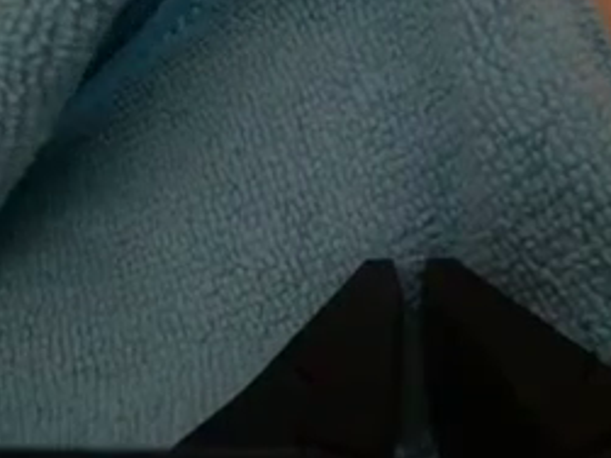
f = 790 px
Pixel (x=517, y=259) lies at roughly 4 in from the camera.
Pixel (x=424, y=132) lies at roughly 4 in from the camera.
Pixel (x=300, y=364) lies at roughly 3 in from the camera.
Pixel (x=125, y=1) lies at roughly 5 in from the camera.
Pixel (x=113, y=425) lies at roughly 5 in from the camera.
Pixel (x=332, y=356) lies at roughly 3 in from the camera.
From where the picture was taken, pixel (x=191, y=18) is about 5 in away.
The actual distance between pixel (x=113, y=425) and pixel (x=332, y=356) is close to 2 in.
